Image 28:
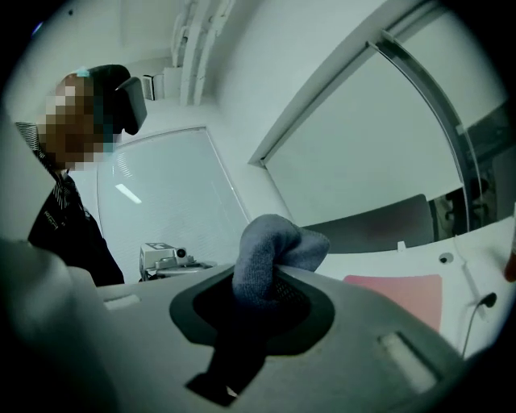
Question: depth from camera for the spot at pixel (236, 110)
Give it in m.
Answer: 1.080 meters

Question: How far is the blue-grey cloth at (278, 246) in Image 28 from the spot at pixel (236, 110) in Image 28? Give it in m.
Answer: 1.435 meters

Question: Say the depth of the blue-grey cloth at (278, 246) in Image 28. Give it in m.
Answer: 0.104 meters

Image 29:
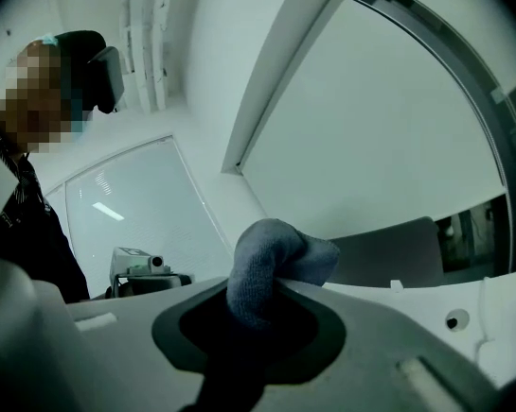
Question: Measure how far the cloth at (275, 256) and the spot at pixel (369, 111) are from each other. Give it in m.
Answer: 0.569 meters

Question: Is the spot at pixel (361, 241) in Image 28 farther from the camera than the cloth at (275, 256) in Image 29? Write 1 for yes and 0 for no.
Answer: 1

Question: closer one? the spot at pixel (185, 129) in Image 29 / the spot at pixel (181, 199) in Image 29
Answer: the spot at pixel (181, 199) in Image 29

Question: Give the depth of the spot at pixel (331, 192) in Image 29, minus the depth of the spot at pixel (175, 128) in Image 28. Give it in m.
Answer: -0.367 meters

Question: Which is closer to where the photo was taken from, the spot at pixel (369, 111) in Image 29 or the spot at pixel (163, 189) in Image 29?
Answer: the spot at pixel (369, 111) in Image 29

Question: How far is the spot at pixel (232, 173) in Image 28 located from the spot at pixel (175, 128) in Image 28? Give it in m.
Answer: 0.782 meters

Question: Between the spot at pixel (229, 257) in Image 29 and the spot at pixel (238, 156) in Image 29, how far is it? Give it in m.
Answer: 0.825 meters

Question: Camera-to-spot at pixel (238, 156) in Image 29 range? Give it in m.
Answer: 1.147 meters

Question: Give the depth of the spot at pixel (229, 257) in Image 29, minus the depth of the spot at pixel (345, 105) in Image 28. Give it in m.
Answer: 0.585 meters

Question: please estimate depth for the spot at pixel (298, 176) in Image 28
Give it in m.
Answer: 0.977 meters

